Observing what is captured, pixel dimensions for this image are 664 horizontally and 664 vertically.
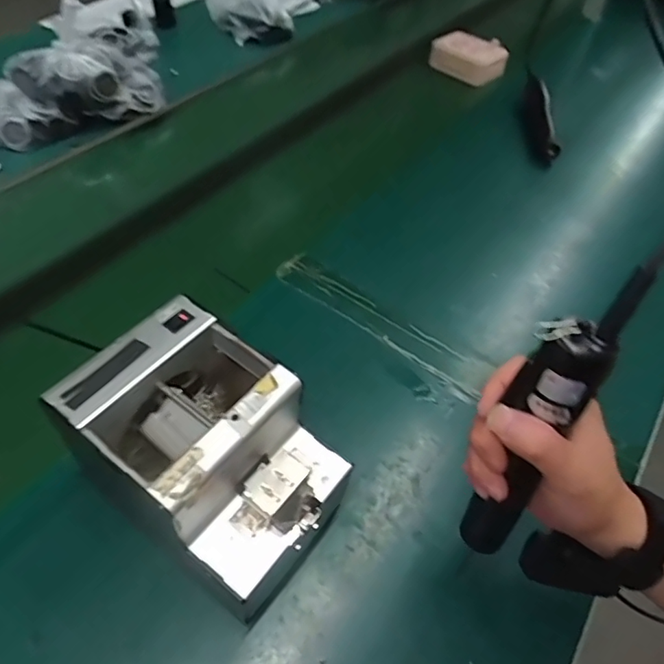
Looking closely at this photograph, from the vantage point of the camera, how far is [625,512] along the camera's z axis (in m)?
0.32

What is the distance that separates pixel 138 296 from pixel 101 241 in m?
0.12

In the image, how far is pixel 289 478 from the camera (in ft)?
1.24

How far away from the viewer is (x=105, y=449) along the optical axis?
0.34 meters

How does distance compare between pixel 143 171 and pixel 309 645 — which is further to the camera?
pixel 143 171

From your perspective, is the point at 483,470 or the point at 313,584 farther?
the point at 313,584

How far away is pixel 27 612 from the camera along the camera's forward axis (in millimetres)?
410

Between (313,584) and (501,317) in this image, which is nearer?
(313,584)

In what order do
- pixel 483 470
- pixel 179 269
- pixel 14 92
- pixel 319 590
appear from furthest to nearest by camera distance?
1. pixel 179 269
2. pixel 14 92
3. pixel 319 590
4. pixel 483 470

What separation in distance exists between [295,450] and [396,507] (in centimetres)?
12.4

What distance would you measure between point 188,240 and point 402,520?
815mm

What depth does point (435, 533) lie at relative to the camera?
462 mm

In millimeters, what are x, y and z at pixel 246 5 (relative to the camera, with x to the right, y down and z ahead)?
(-163, -622, 1022)

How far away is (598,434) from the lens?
1.046ft

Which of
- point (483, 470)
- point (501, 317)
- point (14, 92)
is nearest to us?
point (483, 470)

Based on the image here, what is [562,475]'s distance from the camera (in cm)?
29.4

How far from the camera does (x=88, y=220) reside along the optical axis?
0.88m

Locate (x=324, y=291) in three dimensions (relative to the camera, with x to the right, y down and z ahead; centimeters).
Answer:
(-0.8, -4.8, 62.9)

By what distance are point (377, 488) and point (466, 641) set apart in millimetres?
137

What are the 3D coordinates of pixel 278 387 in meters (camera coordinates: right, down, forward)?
(-0.037, 0.039, 0.372)

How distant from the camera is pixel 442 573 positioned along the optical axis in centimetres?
44.6

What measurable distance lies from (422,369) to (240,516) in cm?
26.9

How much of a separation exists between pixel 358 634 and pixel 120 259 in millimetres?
782
